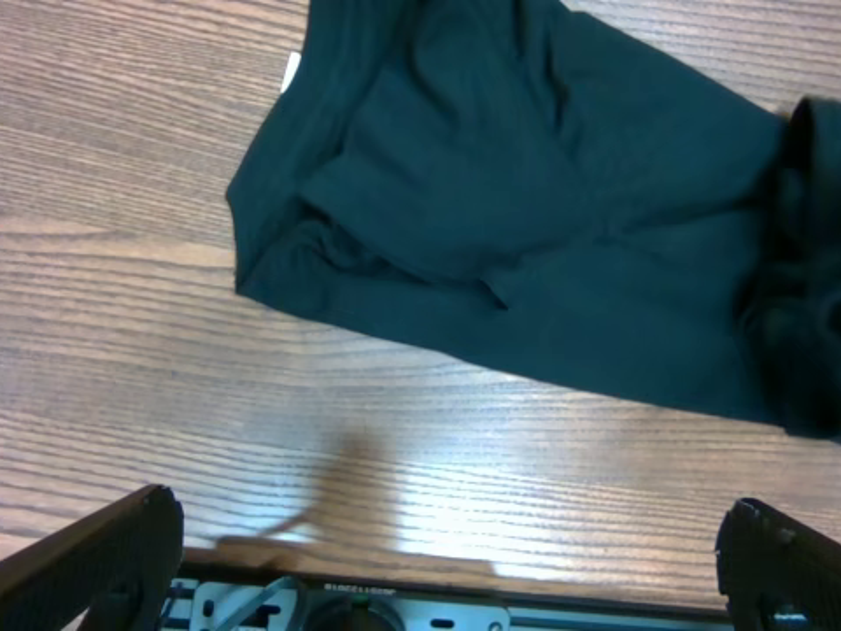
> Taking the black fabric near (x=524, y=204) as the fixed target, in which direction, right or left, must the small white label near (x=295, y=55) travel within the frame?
Right.
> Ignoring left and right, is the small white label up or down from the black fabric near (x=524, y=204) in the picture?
Up.
